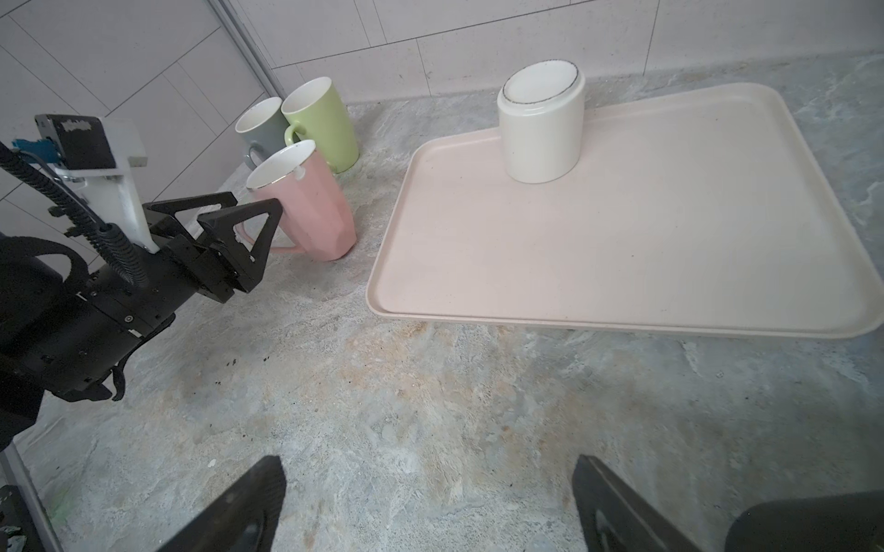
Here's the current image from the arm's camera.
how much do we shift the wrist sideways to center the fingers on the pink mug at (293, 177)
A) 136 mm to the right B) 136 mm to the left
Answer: B) 136 mm to the left
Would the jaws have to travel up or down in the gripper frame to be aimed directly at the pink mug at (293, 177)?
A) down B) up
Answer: B) up
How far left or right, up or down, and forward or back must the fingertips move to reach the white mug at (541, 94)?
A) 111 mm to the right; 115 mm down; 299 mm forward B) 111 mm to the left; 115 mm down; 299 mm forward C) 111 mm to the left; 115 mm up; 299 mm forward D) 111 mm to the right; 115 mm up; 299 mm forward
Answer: D) 111 mm to the right; 115 mm up; 299 mm forward
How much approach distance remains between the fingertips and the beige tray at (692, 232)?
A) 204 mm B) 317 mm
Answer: A) 204 mm
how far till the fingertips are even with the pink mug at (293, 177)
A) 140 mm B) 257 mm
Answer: B) 257 mm
